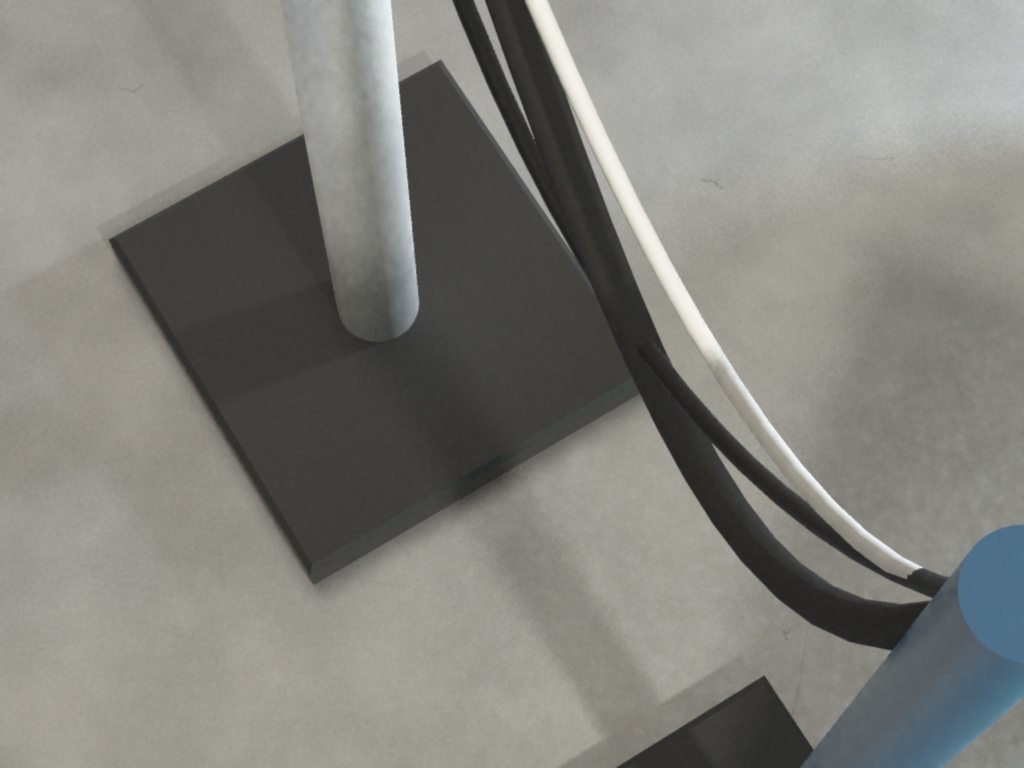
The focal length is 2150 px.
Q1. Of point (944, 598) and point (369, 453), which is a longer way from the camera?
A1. point (369, 453)

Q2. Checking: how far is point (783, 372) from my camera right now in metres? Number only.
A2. 0.644

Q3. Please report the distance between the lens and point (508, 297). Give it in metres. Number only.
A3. 0.635

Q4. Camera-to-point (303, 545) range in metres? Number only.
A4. 0.609

